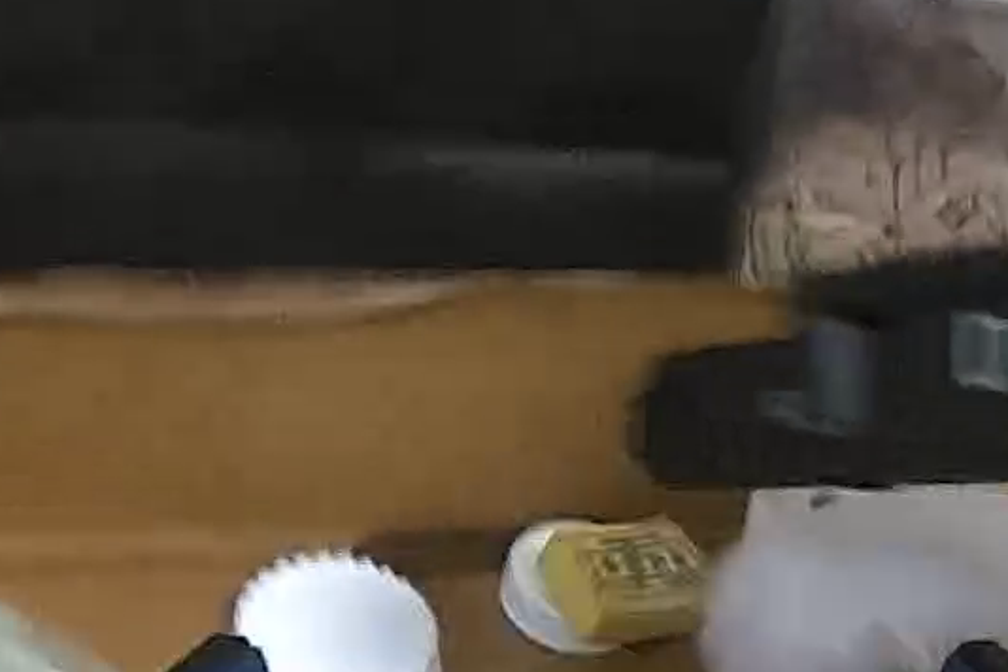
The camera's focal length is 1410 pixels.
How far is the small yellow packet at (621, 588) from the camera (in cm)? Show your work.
Real size ≈ 2.4 cm
Opposite edges: (618, 523), (624, 643)
Size in pixels = √((624 − 618)² + (643 − 523)²) = 120 px
Depth = focal length × real size / size in pixels = 1410 × 2.4 / 120 = 28.2 cm
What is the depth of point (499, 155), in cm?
32.1
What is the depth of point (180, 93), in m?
0.292
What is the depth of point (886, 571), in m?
0.244
